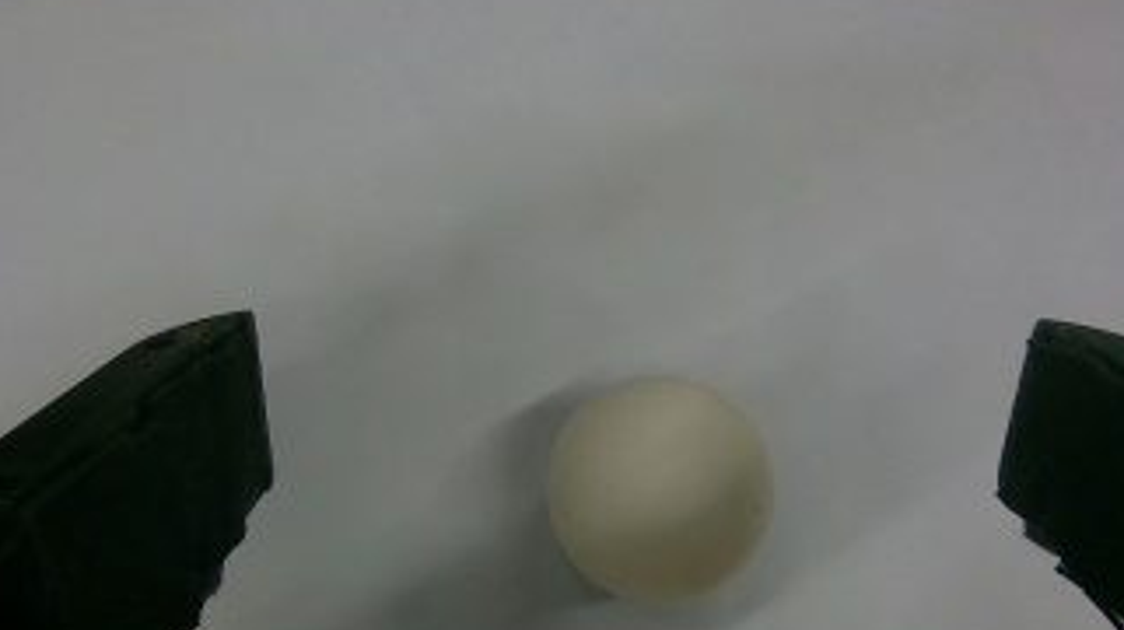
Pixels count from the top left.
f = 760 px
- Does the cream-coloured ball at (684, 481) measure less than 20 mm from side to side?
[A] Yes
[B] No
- B
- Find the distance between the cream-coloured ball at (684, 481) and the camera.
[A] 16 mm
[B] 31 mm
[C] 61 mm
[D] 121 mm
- D
